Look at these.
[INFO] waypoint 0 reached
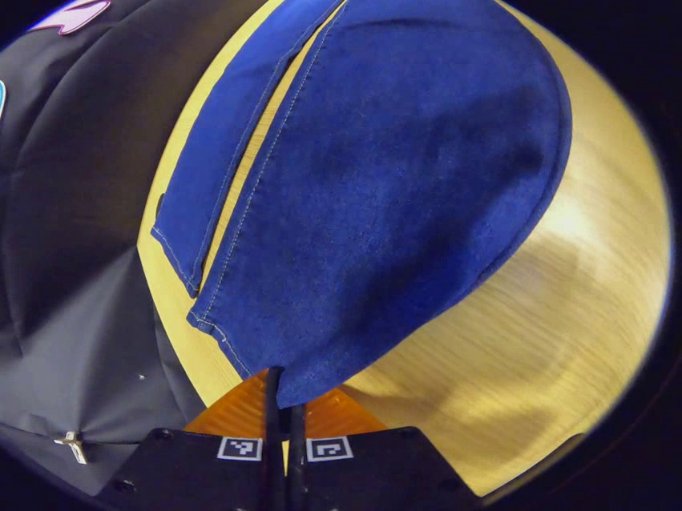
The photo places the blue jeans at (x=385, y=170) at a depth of twelve centimetres.
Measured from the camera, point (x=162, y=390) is forty centimetres away.
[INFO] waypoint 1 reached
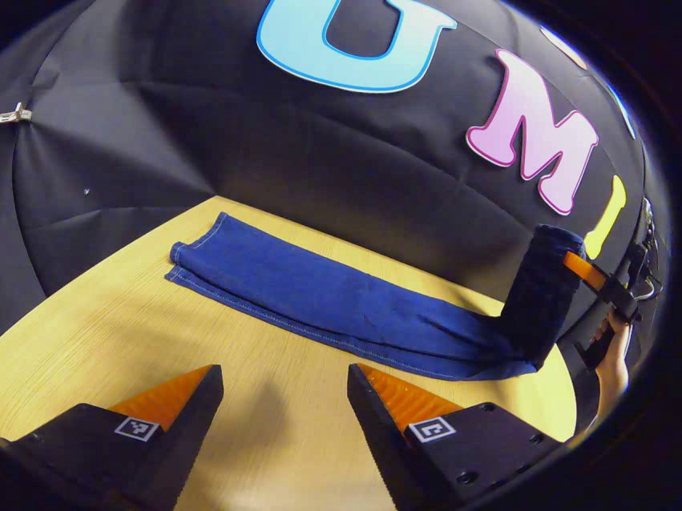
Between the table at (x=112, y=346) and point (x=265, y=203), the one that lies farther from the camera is point (x=265, y=203).
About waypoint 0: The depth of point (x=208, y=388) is twenty centimetres.
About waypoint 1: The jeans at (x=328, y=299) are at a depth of forty-one centimetres.
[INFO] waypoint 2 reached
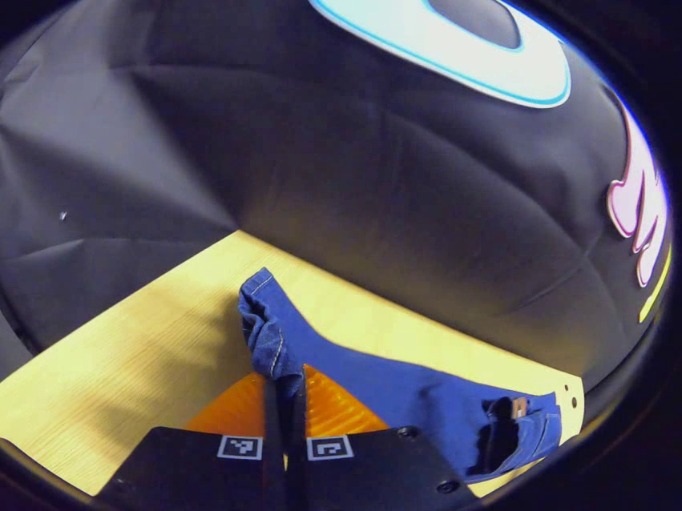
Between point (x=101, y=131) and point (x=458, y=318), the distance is sixty centimetres.
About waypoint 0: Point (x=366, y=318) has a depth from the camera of twelve centimetres.
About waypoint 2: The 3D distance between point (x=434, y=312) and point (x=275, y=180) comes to twenty-nine centimetres.
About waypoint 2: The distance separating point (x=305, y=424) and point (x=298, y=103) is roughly twenty-seven centimetres.
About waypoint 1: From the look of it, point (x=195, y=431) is seven centimetres from the camera.
